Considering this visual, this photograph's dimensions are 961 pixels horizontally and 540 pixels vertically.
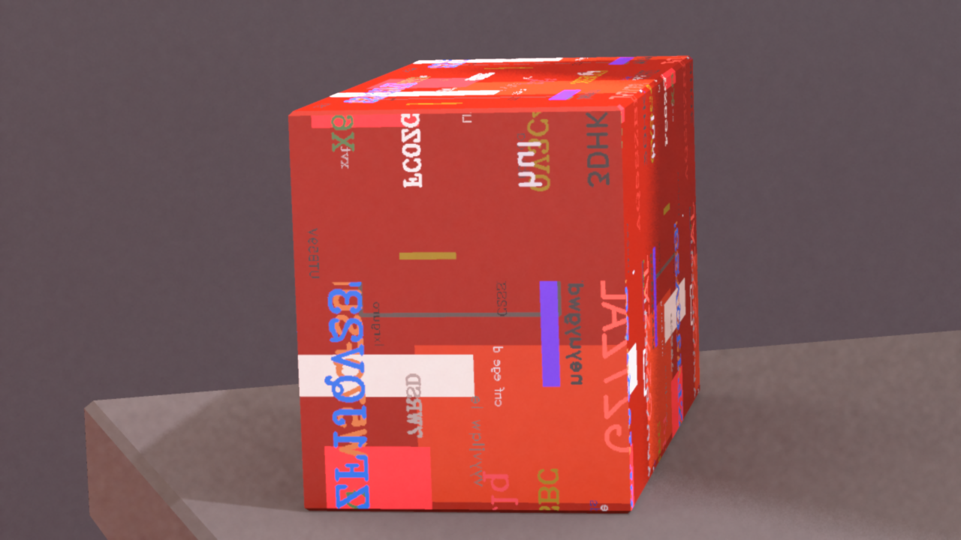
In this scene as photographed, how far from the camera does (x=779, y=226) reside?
0.991 metres

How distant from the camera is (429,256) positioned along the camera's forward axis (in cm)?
57.7

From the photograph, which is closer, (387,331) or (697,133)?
(387,331)

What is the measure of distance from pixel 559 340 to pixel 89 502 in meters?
0.185

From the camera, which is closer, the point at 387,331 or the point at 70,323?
the point at 387,331

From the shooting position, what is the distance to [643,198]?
599 millimetres

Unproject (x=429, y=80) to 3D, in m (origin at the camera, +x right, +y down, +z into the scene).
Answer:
(-0.011, -0.040, 0.641)

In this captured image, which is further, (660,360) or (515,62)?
(515,62)

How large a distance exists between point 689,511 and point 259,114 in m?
0.388

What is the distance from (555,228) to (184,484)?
0.334 ft

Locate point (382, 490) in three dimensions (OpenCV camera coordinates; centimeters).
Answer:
(-1.9, 4.3, 58.5)

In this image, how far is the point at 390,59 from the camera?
3.110 ft

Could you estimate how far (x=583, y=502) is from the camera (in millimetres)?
579

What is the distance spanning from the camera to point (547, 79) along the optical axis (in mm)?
635

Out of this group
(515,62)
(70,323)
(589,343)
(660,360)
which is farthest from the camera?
(70,323)

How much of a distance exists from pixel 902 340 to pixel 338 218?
228 millimetres

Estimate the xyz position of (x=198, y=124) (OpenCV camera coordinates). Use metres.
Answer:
(-0.087, -0.045, 0.934)

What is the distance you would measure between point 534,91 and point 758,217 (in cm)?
39.3

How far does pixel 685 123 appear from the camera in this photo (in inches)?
26.50

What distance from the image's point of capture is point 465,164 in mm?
573

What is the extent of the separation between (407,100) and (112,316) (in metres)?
0.357

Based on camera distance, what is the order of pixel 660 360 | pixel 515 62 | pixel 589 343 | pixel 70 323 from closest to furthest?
1. pixel 589 343
2. pixel 660 360
3. pixel 515 62
4. pixel 70 323

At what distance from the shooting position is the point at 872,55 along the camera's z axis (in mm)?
993
